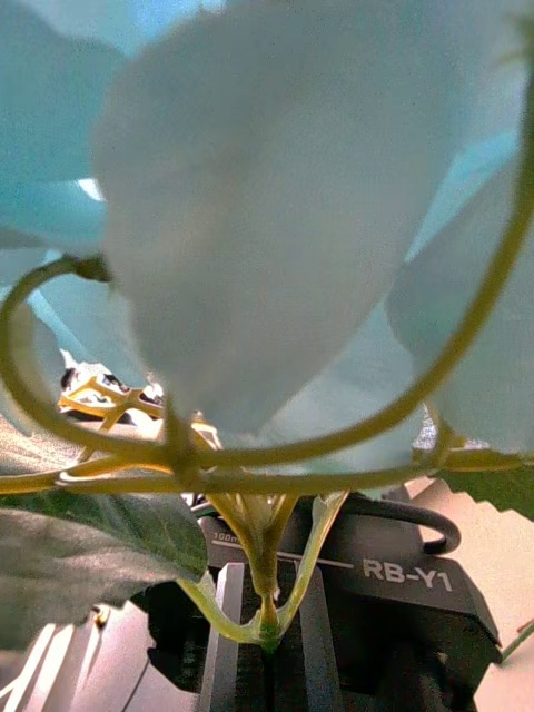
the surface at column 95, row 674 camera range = 2.326 meters.
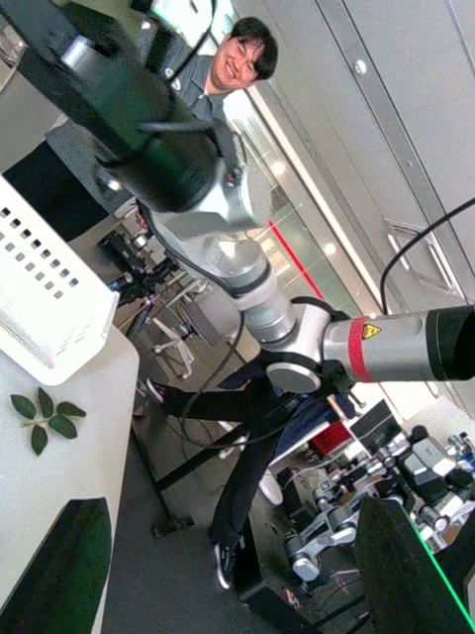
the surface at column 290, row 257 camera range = 5.393 meters.
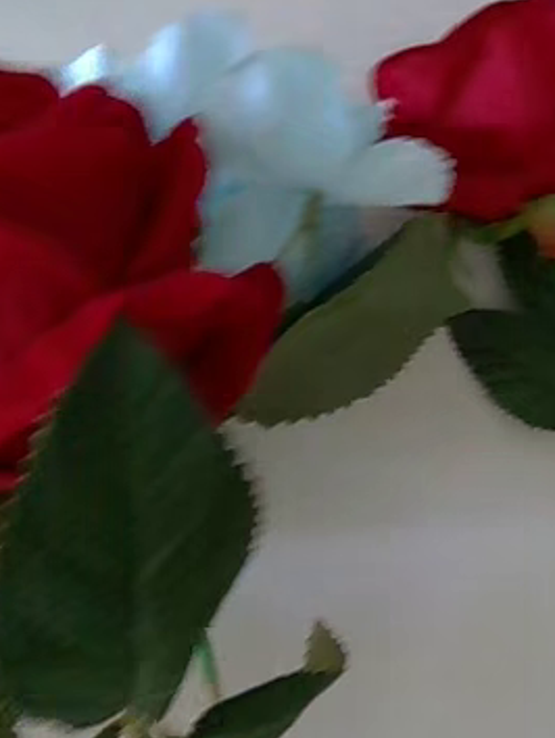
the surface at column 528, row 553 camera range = 0.267 meters.
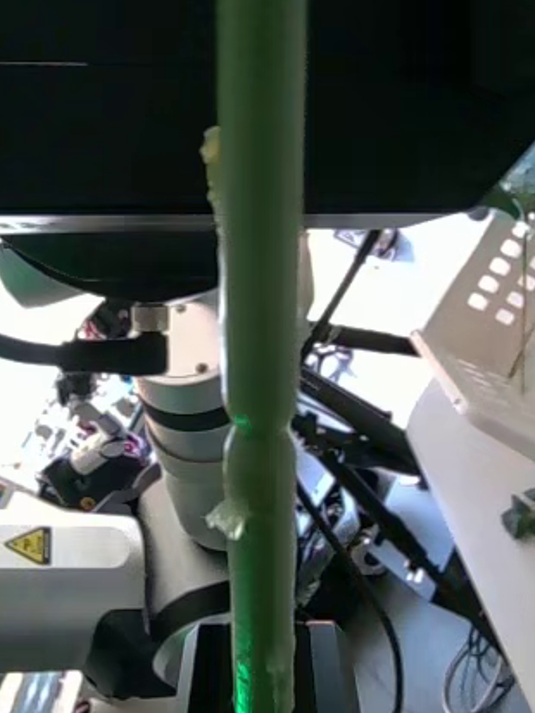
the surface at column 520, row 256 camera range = 0.818 meters.
